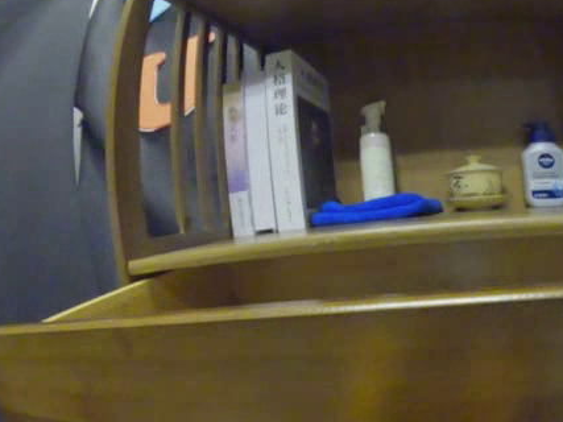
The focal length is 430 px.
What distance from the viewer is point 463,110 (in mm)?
592

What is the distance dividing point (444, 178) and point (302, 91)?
25.6cm

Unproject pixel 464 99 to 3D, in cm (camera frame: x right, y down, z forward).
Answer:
(25.9, -20.9, 59.2)

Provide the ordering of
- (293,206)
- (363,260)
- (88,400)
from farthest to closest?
(293,206) > (363,260) > (88,400)

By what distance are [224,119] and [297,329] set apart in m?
0.494

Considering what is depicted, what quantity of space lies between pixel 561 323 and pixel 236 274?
319 millimetres

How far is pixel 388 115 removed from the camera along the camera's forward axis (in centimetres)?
63.8

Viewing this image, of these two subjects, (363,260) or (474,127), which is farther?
(474,127)

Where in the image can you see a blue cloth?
(375, 211)

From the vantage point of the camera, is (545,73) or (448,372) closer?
(448,372)

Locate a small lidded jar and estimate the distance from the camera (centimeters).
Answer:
[475,182], 51.6 centimeters

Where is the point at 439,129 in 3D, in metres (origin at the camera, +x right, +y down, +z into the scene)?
(0.226, -0.149, 0.606)

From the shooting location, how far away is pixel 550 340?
0.101 m

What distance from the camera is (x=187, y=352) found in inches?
5.76

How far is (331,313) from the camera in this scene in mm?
125

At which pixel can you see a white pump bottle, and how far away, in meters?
(376, 153), 0.595 meters

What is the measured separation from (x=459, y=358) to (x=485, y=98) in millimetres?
587

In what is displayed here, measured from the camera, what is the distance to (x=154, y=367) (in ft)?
0.503

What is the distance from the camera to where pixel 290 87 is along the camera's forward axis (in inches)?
21.26

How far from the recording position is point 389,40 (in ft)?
2.084
